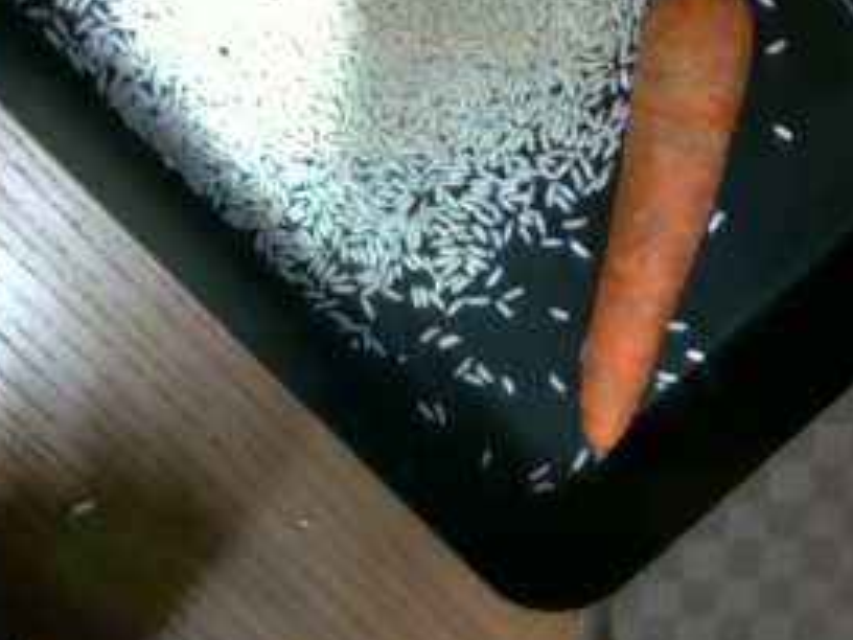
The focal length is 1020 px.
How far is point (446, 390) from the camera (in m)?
0.286
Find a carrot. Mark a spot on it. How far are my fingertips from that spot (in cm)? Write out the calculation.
Where the fingertips would meet: at (405, 557), depth: about 9.5 cm
Carrot: at (697, 48), depth: about 24.9 cm
Ahead = object depth - fingertip depth = 24.9 - 9.5 = 15.4 cm
Right of the fingertips: about 7.0 cm
Down from the fingertips: about -7.0 cm
Total distance = sqrt(ahead^2 + right^2 + down^2) = sqrt(15.4^2 + 7.0^2 + (-7.0)^2) = 18.3 cm
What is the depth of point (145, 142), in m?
0.261
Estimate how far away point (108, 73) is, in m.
0.257
